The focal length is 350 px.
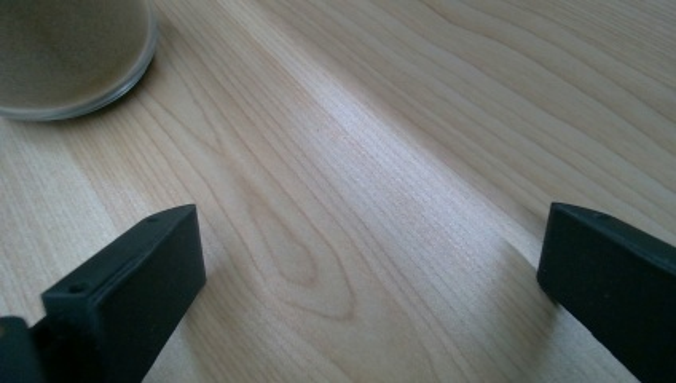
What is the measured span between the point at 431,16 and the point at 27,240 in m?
0.101

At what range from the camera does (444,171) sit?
69mm

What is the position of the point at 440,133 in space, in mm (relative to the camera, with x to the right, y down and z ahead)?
(22, -13, 73)

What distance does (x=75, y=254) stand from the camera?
0.061 meters

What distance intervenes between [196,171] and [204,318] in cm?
2.8

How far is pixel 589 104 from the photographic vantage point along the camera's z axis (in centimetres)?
7.7

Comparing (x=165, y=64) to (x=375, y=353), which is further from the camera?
(x=165, y=64)

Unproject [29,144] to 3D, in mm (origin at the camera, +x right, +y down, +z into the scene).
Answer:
(-63, -10, 71)

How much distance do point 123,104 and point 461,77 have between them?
0.251ft

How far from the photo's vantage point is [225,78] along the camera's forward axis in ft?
0.260

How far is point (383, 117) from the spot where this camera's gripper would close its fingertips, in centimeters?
4.5

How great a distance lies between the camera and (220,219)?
0.064m

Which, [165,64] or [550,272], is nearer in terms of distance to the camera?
[550,272]

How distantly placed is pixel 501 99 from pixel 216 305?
73 millimetres

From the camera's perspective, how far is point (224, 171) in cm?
6.9

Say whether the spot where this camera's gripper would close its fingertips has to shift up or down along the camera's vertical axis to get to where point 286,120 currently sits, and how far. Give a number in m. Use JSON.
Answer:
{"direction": "up", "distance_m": 0.024}

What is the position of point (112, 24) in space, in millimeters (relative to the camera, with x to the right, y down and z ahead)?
(-44, -33, 68)

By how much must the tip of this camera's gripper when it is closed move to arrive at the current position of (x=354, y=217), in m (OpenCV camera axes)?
(-0.006, -0.004, -0.048)

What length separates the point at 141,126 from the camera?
2.88 inches

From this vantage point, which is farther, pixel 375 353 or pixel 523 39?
pixel 523 39

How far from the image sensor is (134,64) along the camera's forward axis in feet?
0.244

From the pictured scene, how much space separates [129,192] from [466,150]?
6.7 centimetres

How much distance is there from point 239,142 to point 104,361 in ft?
0.150

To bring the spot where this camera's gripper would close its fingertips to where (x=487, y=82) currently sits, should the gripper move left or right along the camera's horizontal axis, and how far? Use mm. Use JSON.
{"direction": "right", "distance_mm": 26}

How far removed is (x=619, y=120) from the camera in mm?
75
